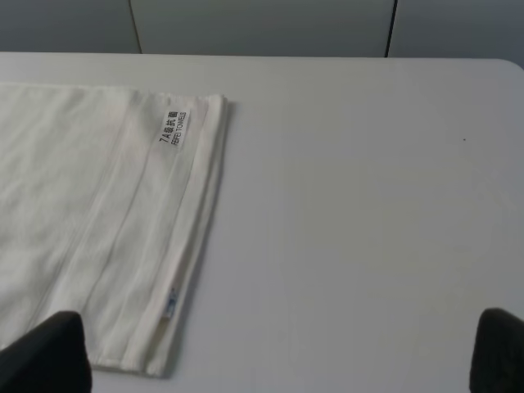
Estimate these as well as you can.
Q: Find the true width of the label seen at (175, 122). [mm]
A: approx. 29 mm
